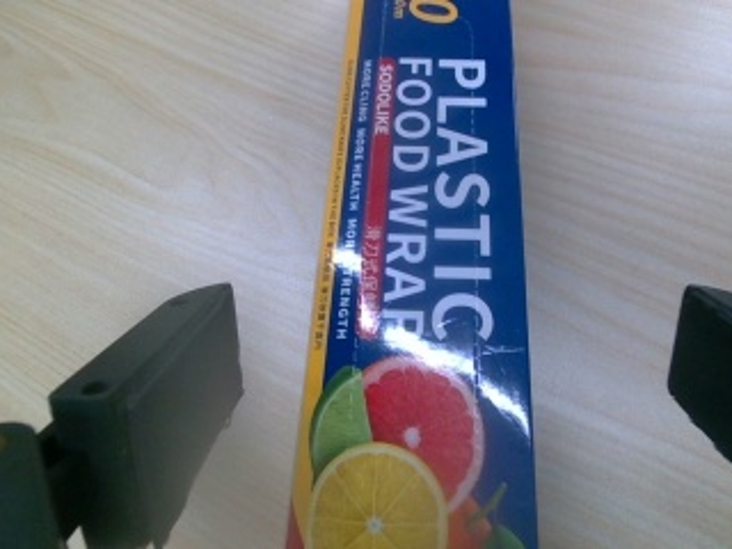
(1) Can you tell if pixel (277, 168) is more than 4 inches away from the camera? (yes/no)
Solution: yes
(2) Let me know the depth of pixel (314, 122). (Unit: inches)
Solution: 8 inches
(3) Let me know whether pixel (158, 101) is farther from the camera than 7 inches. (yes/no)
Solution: yes
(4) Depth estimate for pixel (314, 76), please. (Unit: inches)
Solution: 9 inches
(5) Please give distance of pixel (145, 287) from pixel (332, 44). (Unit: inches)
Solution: 5 inches
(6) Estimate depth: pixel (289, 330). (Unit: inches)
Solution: 7 inches
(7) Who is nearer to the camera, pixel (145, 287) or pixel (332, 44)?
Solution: pixel (145, 287)
